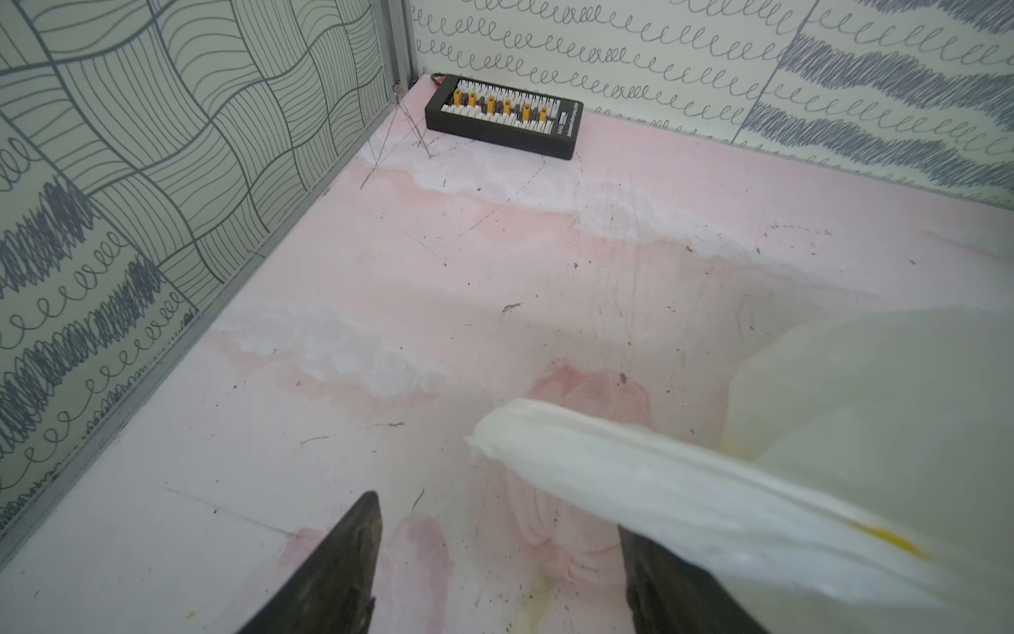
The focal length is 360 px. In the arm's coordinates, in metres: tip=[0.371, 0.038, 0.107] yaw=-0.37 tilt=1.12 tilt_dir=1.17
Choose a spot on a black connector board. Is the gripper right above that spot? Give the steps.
Black connector board: pixel (501, 115)
Spot straight below the gripper: (488, 549)
Gap right in the image ≈ 0.006 m
Gap up in the image ≈ 0.319 m
Image right, in the arm's axes = (cos(yaw), sin(yaw)) = (cos(-0.37), sin(-0.37)) = (0.932, -0.362)
Image up, in the arm's axes = (-sin(yaw), cos(yaw)) = (0.362, 0.932)
Move = gap right × image right + gap up × image up = 0.006 × (0.932, -0.362) + 0.319 × (0.362, 0.932) = (0.121, 0.295) m
Goal = tip + move = (0.371, 0.038) + (0.121, 0.295) = (0.492, 0.333) m
Length of the move = √(0.121² + 0.295²) = 0.319 m
Lined up (within 0.02 m)? 0.319 ≥ 0.02, so no
